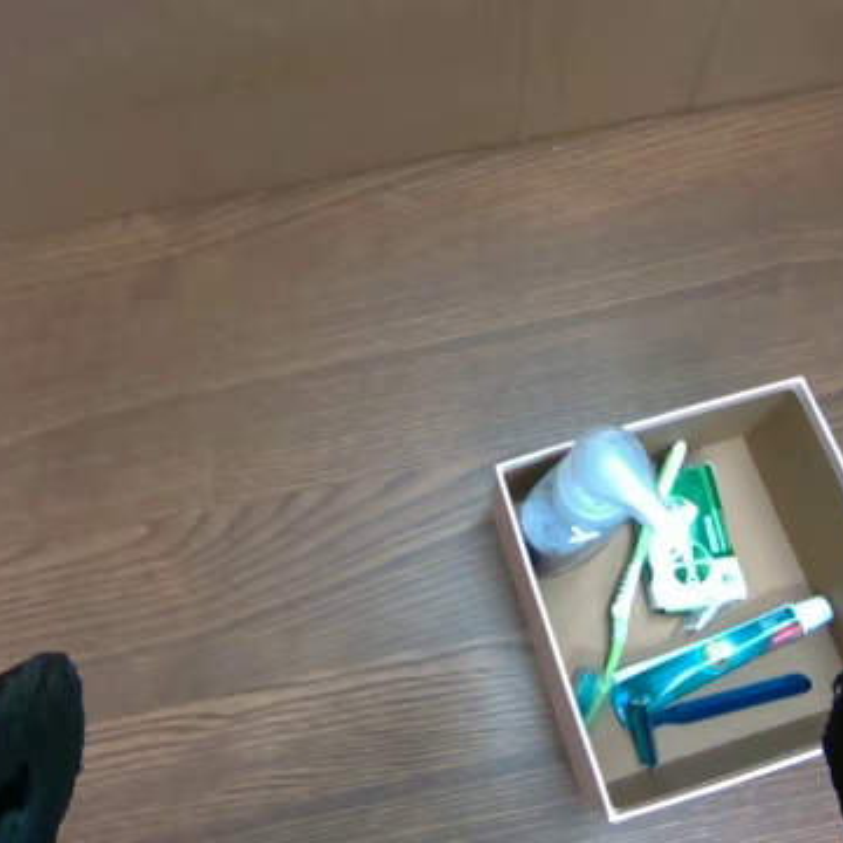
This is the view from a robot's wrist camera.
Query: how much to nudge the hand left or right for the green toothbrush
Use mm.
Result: right: 100 millimeters
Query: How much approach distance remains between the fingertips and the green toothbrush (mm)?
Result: roughly 304 millimeters
